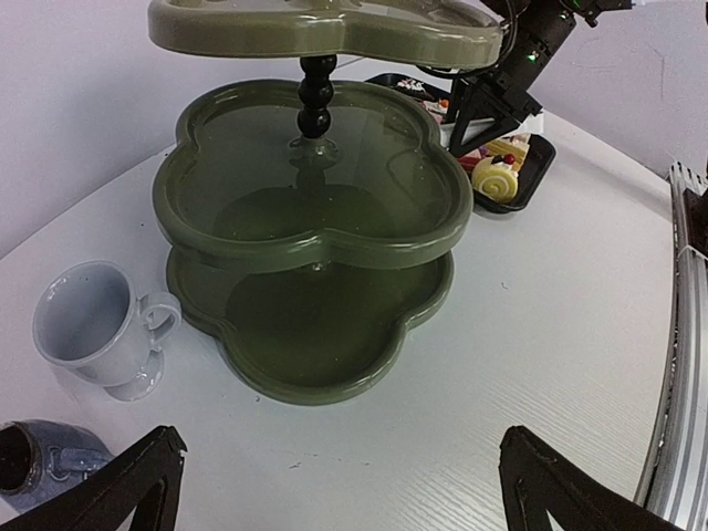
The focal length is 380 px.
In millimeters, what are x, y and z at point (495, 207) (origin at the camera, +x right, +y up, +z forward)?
(184, 63, 429)

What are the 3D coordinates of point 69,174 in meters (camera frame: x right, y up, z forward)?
(-0.364, 0.113, 0.402)

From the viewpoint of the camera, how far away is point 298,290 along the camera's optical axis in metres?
0.349

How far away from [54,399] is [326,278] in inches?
11.37

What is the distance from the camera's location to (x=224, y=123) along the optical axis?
28.9 centimetres

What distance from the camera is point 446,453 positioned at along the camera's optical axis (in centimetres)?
26.1

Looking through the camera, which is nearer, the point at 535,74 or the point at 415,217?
the point at 415,217

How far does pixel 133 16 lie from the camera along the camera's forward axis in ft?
1.155

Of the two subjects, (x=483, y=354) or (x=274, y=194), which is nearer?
(x=274, y=194)

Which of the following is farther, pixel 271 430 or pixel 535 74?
pixel 535 74

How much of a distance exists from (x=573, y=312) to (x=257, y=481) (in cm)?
34.7

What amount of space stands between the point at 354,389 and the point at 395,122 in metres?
0.223

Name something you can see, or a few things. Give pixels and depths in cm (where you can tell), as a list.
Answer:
- stand (315,349): 30.9 cm
- small blue cup (39,465)
- white cup (100,325): 26.5 cm

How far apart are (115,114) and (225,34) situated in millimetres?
409

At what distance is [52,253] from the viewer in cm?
36.2

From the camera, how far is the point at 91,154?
416 mm

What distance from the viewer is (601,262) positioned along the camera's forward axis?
0.402 meters

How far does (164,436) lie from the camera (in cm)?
8.5
